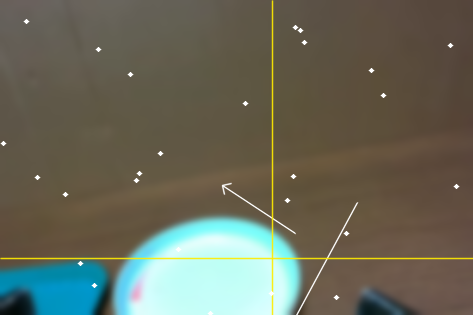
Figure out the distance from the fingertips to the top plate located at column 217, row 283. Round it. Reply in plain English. The top plate located at column 217, row 283 is located 0.26 metres from the end effector's fingertips.
